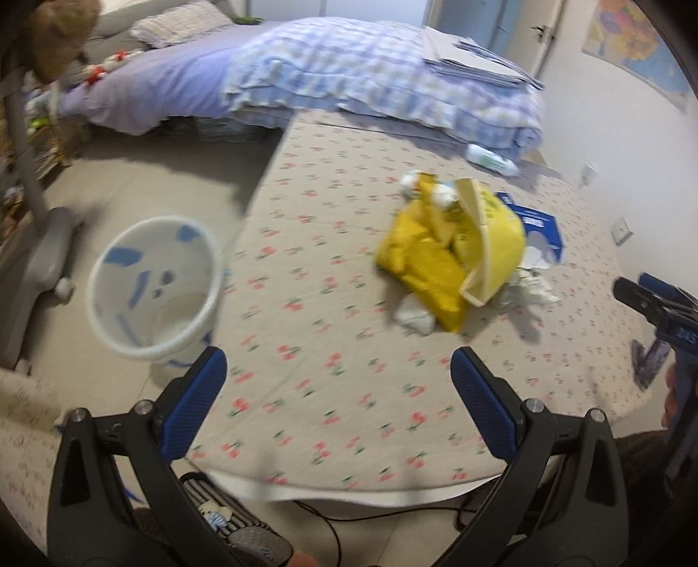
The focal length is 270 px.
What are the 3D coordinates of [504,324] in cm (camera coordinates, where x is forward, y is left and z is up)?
(26.5, -19.2, -5.8)

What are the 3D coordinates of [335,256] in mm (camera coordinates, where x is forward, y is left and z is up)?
(286, 3, 20)

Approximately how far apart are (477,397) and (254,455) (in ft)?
0.58

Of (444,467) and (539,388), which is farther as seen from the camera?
(539,388)

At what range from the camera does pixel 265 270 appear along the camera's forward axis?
26.5 cm

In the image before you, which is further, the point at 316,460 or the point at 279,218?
the point at 279,218

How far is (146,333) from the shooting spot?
1.137 ft

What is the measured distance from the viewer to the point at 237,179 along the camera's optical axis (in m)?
0.79

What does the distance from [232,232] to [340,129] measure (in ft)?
1.33

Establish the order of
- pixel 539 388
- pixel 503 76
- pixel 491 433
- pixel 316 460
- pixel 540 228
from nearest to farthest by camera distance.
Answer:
pixel 491 433 < pixel 316 460 < pixel 539 388 < pixel 540 228 < pixel 503 76

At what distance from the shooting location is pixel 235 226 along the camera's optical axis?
68.7 centimetres

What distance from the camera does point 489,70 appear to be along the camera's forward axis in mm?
339

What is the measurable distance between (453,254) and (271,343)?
207 millimetres

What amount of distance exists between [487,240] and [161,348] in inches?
12.47

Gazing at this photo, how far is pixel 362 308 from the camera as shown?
257mm

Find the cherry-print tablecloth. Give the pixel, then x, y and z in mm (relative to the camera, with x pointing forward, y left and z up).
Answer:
(306,331), at (237, 29, -51)

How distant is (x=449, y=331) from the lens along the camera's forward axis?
0.832ft

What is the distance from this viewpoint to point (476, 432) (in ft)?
0.65
